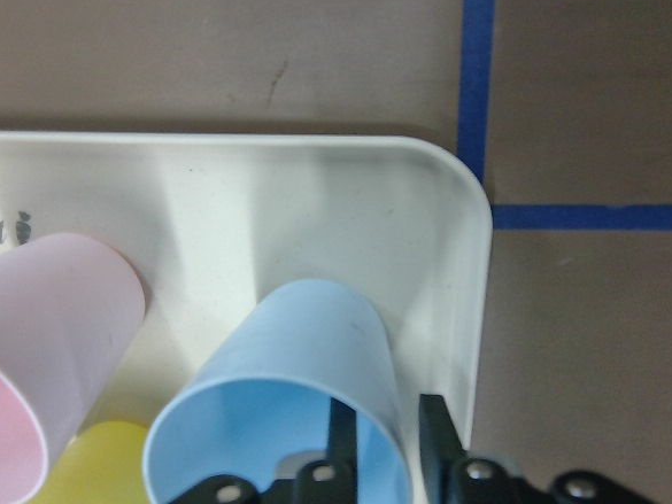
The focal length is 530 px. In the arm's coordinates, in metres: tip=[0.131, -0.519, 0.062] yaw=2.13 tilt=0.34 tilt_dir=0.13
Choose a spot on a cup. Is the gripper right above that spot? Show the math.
Cup: pixel (61, 296)
Where the gripper would land: (396, 380)
Gap right in the picture: about -0.114 m
Gap up in the picture: about 0.024 m
Picture right, in the arm's axes = (cos(yaw), sin(yaw)) = (cos(2.13), sin(2.13)) = (-0.531, 0.848)
Picture up, in the arm's axes = (-sin(yaw), cos(yaw)) = (-0.848, -0.531)
Move = gap right * picture right + gap up * picture up = -0.114 * (-0.531, 0.848) + 0.024 * (-0.848, -0.531) = (0.040, -0.109) m
Goal = tip + move = (0.131, -0.519) + (0.040, -0.109) = (0.171, -0.628) m
Length of the move = sqrt(0.040^2 + (-0.109)^2) = 0.116 m
Lined up (within 0.02 m)? 0.116 >= 0.02, so no
